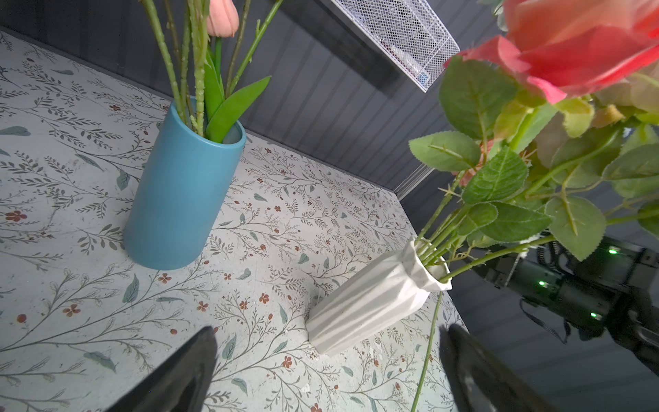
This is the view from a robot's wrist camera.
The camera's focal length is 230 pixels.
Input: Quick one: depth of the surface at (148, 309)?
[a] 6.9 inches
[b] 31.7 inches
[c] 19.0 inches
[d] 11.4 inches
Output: d
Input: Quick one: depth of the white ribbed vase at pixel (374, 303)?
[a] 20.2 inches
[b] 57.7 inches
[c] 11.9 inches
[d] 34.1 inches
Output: c
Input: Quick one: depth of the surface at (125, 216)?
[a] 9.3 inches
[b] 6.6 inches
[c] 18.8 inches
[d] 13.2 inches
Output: d
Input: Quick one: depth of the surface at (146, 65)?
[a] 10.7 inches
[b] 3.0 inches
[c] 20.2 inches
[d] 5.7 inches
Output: c
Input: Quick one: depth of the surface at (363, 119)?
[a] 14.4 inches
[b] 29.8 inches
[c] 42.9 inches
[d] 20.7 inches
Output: b
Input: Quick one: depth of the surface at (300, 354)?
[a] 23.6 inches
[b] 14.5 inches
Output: b
